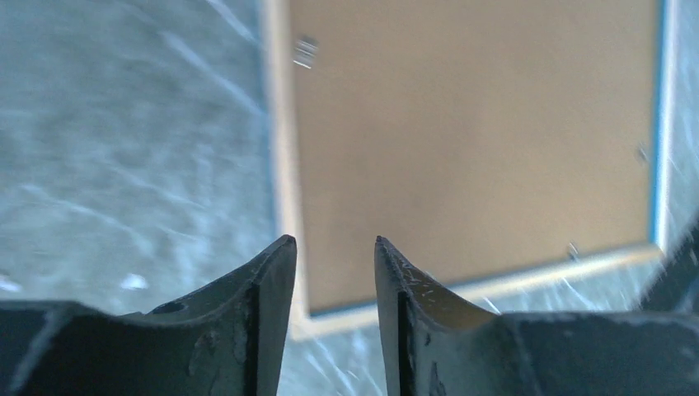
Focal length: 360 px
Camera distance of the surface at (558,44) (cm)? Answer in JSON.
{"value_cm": 34.9}
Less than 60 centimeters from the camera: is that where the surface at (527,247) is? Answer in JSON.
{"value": true}
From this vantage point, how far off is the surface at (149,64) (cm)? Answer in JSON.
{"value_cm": 23.6}
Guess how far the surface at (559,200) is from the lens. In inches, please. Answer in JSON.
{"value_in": 14.5}
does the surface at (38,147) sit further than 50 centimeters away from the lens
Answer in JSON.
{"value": false}
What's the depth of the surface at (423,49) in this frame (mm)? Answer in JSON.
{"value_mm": 301}
